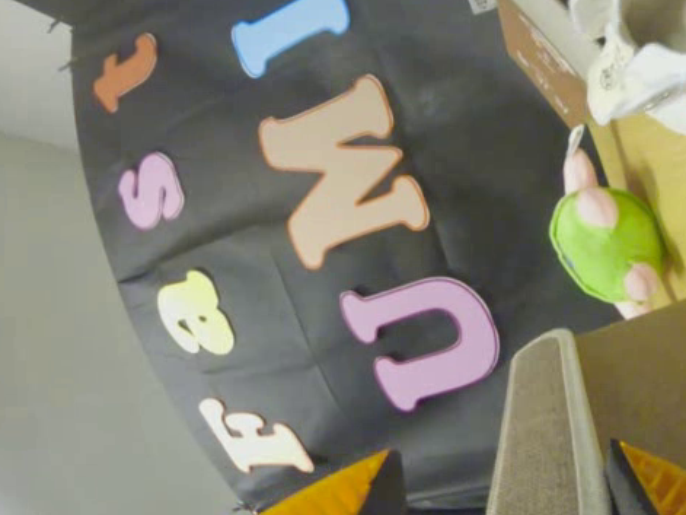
### Estimate depth: the spot at pixel (315, 391). No need to be exact.
45 inches

### In terms of distance to the camera, which is greater: the spot at pixel (616, 258) or the spot at pixel (475, 469)?
the spot at pixel (475, 469)

### Estimate depth: the spot at pixel (423, 439). No need to be exact.
42 inches

### Is the spot at pixel (255, 307) or the spot at pixel (519, 215) the nearer one?
the spot at pixel (519, 215)

### Looking at this photo, what's the depth of the spot at pixel (388, 256)? No need to be exact.
40 inches

